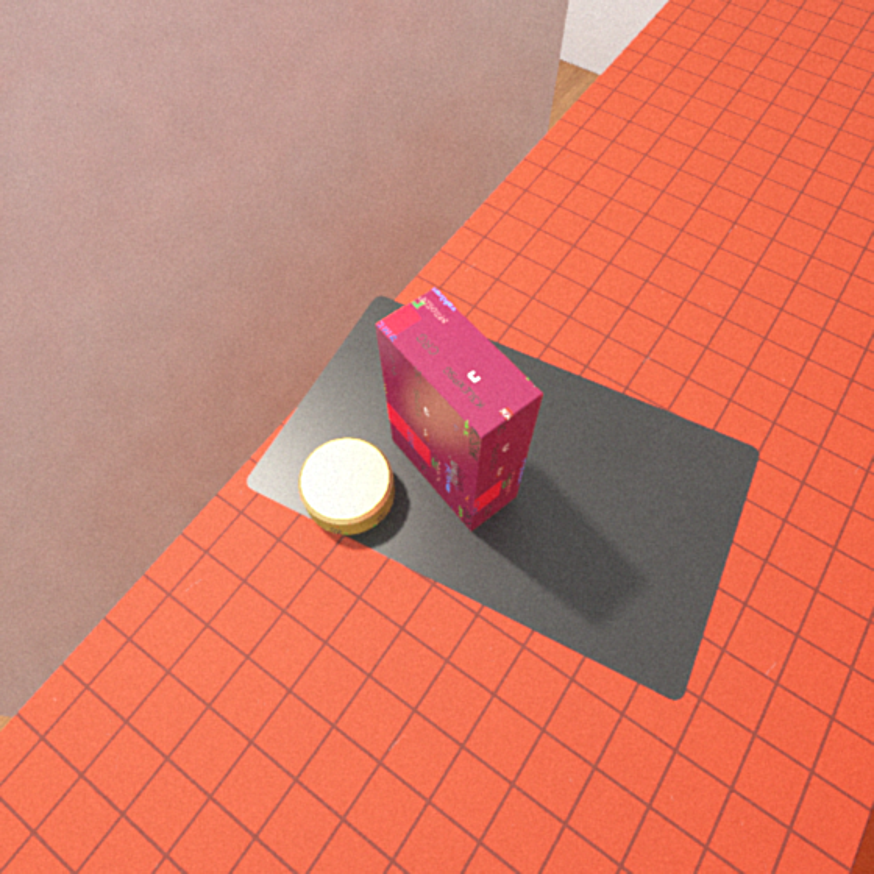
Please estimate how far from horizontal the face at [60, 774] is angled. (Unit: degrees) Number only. 0
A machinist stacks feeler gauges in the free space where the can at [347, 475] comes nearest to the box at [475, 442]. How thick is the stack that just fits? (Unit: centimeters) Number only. 2
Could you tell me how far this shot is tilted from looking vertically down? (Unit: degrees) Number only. 28
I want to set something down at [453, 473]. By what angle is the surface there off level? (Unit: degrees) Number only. 90
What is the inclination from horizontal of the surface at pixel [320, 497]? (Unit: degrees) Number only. 0
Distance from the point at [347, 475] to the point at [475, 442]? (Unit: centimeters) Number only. 18
